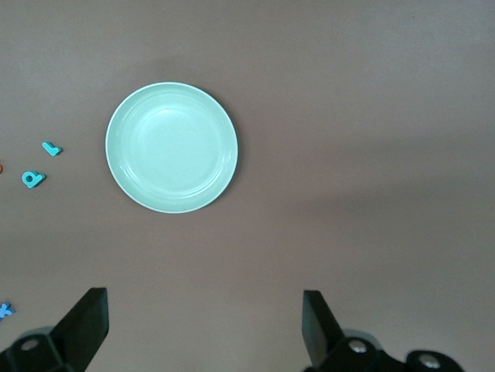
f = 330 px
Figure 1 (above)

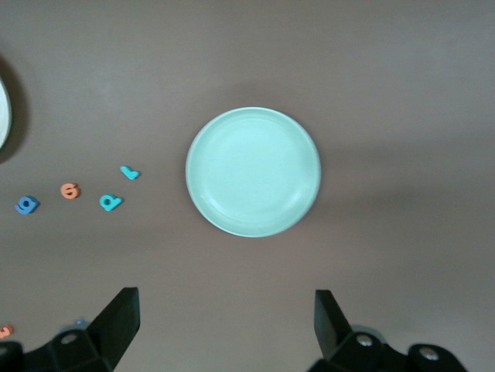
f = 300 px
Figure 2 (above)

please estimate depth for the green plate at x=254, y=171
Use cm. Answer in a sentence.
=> The camera is 47.0 centimeters from the green plate at x=254, y=171.
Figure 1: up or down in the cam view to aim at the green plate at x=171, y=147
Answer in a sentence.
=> The answer is up.
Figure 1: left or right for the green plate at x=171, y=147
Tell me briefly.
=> Should be left.
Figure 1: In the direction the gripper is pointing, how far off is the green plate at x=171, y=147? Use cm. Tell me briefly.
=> 36.6 centimeters in the pointing direction.
